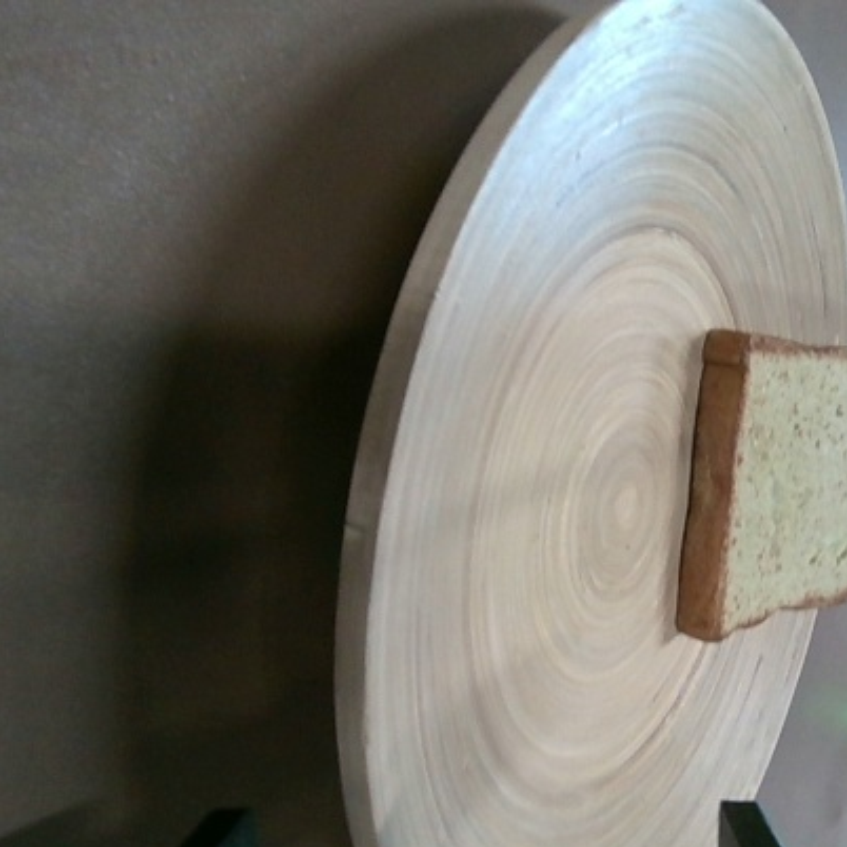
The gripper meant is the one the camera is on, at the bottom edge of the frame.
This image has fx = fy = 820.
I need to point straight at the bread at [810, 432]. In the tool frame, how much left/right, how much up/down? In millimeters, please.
right by 115 millimeters / up by 80 millimeters

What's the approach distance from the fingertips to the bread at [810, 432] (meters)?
0.163 meters

